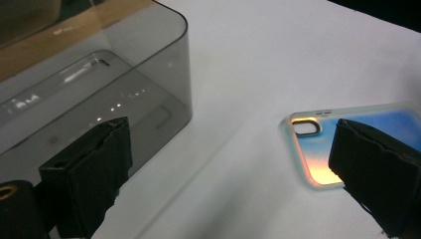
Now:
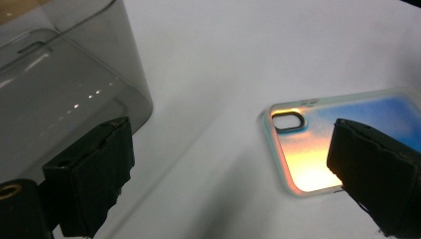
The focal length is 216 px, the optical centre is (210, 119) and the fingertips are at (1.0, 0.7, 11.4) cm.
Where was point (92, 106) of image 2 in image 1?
[141, 111]
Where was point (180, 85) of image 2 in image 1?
[214, 96]
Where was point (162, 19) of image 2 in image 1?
[198, 42]
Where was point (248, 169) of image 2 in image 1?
[272, 166]
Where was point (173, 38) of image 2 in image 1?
[207, 58]
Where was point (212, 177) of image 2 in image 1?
[241, 172]
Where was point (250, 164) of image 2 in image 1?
[274, 162]
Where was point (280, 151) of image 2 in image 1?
[300, 151]
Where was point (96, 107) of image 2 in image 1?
[145, 112]
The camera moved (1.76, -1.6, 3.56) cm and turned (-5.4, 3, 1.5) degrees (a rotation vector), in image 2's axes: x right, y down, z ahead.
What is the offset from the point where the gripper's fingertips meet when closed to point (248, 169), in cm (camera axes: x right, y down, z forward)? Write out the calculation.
Same point in image 1: (272, 166)
Lens distortion: small
Corrected for the turn = (272, 166) rotated by (5.4, -3, -1.5) degrees = (260, 143)
Shift in y = 143 − 169 = -26 px
Pixels from centre = 143 − 119 = 24 px
Depth = (focal length × move down − pixels from centre × move ahead) / shift = (216 × (-1.6) − 24 × 3.56) / (-26) = (-345.6 − 85.44) / (-26) = -431.04 / (-26) = 16.6 cm
Right of the camera = (x − centre x) × depth / focal length = (248 − 210) × 16.6 / 216 = 2.9 cm
Down from the camera = (y − centre y) × depth / focal length = (169 − 119) × 16.6 / 216 = 3.8 cm
Offset = (right, down, depth) − fingertips = (2.9, 3.8, 16.6) − (1.0, 0.7, 11.4) = (1.9, 3.1, 5.2) cm
If I closed now, would that point be between the fingertips? no
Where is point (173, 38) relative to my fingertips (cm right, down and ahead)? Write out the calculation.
Same point in image 1: (207, 58)
Lens distortion: small
Corrected for the turn = (207, 58) rotated by (5.4, -3, -1.5) degrees = (193, 35)
Shift in x = 193 − 173 = 20 px
Pixels from centre = 193 − 210 = -17 px
Depth = (focal length × move right − pixels from centre × move ahead) / shift = (216 × 1.76 − (-17) × 3.56) / 20 = (380.16 − (-60.52)) / 20 = 440.68 / 20 = 22.0 cm
Right of the camera = (x − centre x) × depth / focal length = (173 − 210) × 22.0 / 216 = -3.8 cm
Down from the camera = (y − centre y) × depth / focal length = (38 − 119) × 22.0 / 216 = -8.2 cm
Offset = (right, down, depth) − fingertips = (-3.8, -8.2, 22.0) − (1.0, 0.7, 11.4) = (-4.8, -8.9, 10.6) cm
If I closed now, would that point be between the fingertips? no
